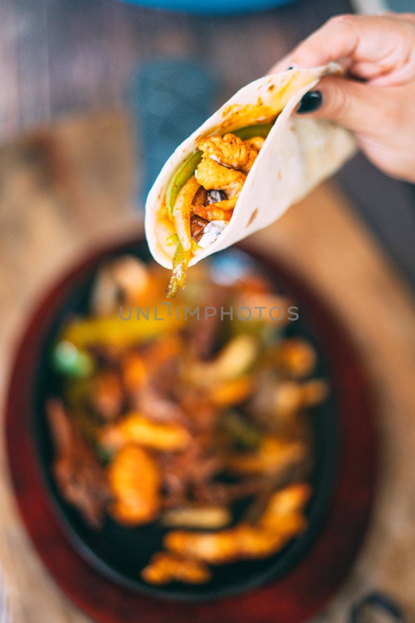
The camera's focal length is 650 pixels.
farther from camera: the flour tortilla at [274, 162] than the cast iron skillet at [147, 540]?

no

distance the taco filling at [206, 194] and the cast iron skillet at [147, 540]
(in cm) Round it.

22cm

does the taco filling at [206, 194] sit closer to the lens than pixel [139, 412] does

yes

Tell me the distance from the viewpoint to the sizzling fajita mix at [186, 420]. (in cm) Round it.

42cm

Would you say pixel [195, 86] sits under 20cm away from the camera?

no

